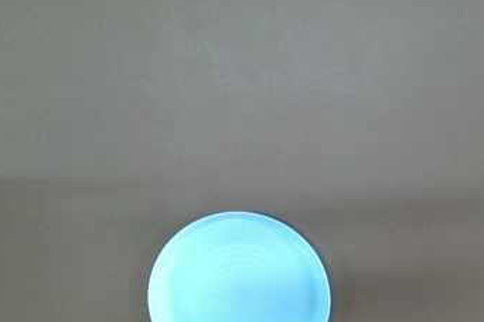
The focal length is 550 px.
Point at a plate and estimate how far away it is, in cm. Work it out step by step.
Pixel: (239, 295)
Edges: (147, 298), (330, 298)
Size in the image = 330 - 147 = 183 px
Real size ≈ 18.8 cm
Depth = focal length × real size / size in the image = 550 × 18.8 / 183 = 56.5 cm
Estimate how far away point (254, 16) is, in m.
0.53
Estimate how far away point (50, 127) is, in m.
0.55
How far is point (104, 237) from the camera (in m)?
0.57
